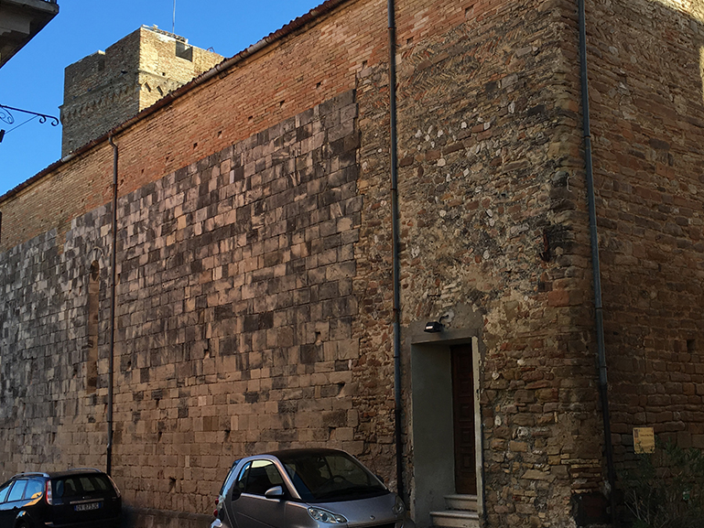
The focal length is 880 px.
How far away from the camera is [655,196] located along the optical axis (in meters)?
10.6

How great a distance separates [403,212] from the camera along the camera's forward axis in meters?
11.6

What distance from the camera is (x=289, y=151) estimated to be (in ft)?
45.7

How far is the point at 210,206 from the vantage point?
1565cm

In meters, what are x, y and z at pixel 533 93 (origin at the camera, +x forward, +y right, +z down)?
(9.96, 2.08, -1.96)

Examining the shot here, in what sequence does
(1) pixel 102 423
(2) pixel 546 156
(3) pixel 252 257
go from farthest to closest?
(1) pixel 102 423 > (3) pixel 252 257 > (2) pixel 546 156

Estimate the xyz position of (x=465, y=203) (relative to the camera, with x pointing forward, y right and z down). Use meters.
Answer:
(10.63, 1.38, -0.74)

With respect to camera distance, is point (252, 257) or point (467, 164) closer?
point (467, 164)

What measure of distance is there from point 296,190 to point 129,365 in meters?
5.92

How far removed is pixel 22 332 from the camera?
22.0 meters

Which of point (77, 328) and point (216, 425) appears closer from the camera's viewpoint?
point (216, 425)

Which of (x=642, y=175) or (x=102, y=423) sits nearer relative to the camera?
(x=642, y=175)

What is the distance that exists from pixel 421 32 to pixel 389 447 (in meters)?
5.48

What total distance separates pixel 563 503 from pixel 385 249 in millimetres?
4219

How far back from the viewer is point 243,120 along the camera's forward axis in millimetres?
15107

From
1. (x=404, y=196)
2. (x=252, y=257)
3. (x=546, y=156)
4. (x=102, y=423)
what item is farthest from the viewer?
(x=102, y=423)

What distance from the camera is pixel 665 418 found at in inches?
393

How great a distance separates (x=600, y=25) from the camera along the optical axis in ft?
34.1

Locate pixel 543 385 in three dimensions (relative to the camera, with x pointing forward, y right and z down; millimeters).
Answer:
(9488, 2093, 1332)

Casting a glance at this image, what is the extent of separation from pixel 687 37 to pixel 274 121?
646 centimetres

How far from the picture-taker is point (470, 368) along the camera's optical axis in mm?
11312

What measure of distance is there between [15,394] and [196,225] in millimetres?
8874

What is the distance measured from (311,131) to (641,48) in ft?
16.6
